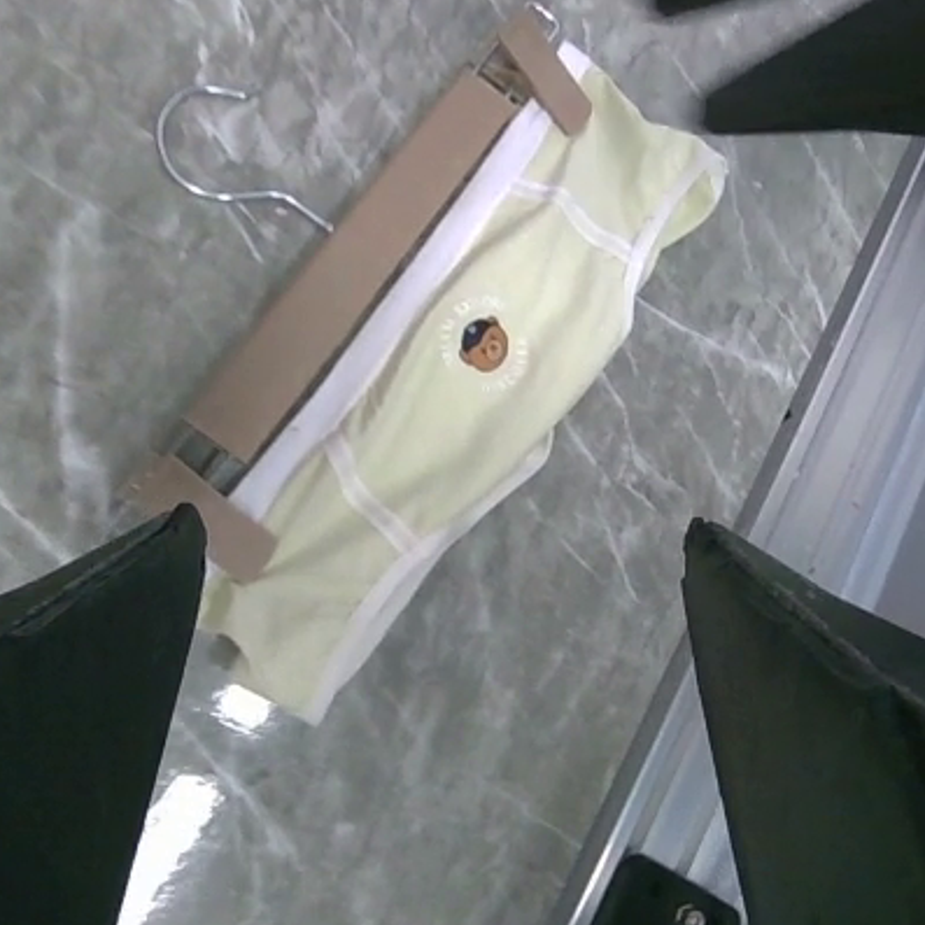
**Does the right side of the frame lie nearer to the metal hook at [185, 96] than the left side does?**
No.

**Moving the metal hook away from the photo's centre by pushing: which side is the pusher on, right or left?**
Right.

